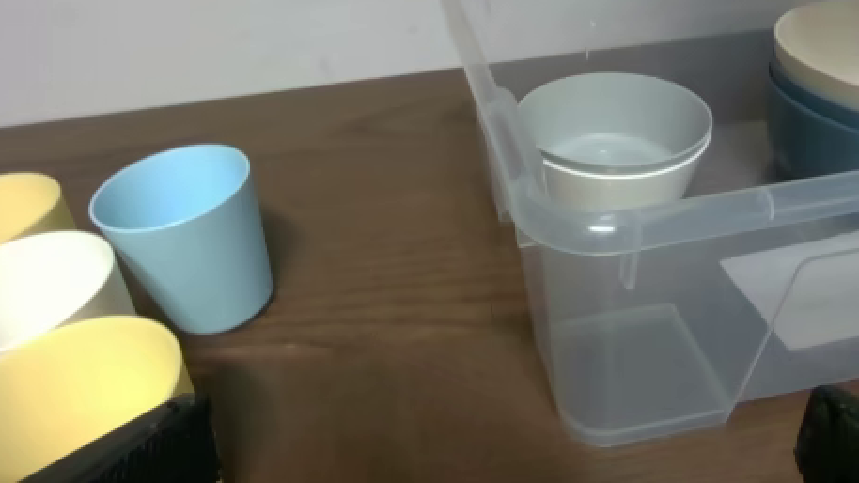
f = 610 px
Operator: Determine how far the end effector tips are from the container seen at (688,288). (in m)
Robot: 0.130m, roughly.
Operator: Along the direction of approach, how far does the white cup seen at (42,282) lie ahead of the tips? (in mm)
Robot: Something like 167mm.
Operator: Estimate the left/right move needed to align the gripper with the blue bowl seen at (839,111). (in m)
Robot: Probably 0.186m right.
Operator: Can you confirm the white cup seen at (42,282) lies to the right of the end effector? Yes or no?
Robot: no
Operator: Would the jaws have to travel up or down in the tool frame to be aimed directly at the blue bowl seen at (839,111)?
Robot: It's down.
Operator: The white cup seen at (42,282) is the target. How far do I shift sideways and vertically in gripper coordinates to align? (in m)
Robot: Move the gripper 0.212m left and 0.085m down.
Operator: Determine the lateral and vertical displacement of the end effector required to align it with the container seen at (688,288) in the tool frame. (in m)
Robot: Move 0.067m right and 0.044m down.
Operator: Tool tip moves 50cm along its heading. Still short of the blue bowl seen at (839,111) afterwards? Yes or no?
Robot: no
